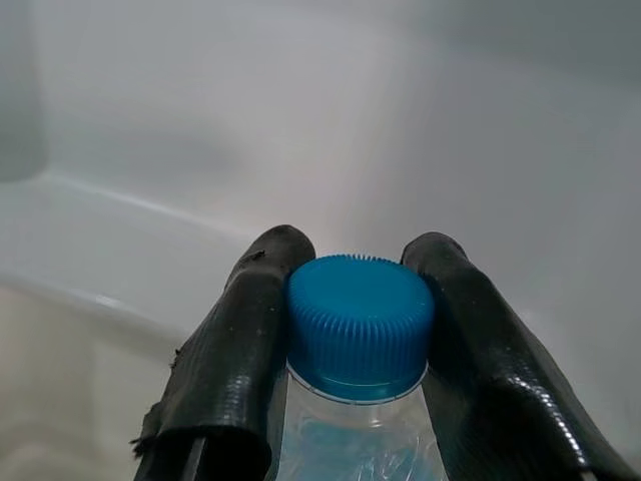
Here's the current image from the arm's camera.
### What is the distance between the camera and the surface at (279, 259) (inches)?
3.3 in

### What's the z-distance of the blue cap at (359, 323) from the camera (inches)?
2.7 in

### Which one's nearer, the surface at (356, 438) or the surface at (196, 338)?
The surface at (196, 338)

### I want to know how far the surface at (463, 288) is from the camera. [inches]
2.8 in

### Can you tell how far the surface at (262, 336) is from the camera (inches)?
2.4 in

### How far from the blue cap at (359, 323) is the surface at (463, 288) (inches)?
0.8 in

### What is the Euclidean distance between the surface at (279, 259) and the surface at (356, 438) (inches)?
1.6 in

### Quick one: depth of the surface at (376, 398) (inches)?
2.9 in

